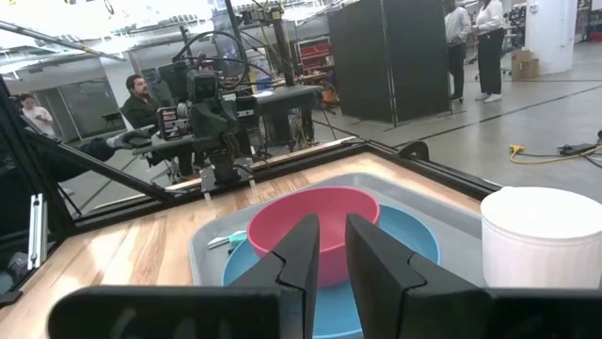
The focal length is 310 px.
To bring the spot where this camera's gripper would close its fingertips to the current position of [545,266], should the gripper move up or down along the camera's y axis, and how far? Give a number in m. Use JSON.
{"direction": "down", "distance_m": 0.055}

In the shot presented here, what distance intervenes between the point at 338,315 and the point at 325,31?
472.0cm

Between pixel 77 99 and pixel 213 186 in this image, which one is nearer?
pixel 213 186

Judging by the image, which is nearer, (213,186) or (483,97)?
(213,186)

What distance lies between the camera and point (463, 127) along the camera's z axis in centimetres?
351.7

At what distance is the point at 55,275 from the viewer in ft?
1.66

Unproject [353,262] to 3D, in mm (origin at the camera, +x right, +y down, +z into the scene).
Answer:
(15, 27, 92)

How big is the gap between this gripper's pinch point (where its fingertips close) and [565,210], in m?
0.25

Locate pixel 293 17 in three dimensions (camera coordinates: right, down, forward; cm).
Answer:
(-14.7, -222.4, 440.2)

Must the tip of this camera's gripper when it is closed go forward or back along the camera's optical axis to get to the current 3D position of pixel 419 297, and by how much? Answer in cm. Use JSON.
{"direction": "back", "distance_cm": 5.5}

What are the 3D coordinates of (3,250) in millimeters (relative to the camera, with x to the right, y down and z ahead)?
(-624, 163, 632)

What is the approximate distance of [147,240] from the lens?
563mm

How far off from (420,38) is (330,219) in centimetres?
392.1

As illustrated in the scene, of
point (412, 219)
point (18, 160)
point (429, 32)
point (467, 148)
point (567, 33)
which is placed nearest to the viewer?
point (412, 219)

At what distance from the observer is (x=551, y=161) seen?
237.0 centimetres

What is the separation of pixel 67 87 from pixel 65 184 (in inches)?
161.11

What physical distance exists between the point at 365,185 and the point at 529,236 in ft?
1.16

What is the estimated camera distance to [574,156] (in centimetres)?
236.3

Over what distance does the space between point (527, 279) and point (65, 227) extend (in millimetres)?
803

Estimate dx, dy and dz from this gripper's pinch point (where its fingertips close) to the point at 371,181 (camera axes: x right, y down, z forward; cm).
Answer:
(11.6, 0.0, 46.3)

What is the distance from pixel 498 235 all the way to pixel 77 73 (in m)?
4.80

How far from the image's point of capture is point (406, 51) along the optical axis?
367.9cm

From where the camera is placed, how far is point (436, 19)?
3608 millimetres

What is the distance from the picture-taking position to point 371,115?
4.24 m

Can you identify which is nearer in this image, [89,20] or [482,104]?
[89,20]

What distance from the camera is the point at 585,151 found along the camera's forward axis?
7.889ft

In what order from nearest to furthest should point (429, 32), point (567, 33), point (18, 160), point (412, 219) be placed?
point (412, 219) → point (18, 160) → point (429, 32) → point (567, 33)
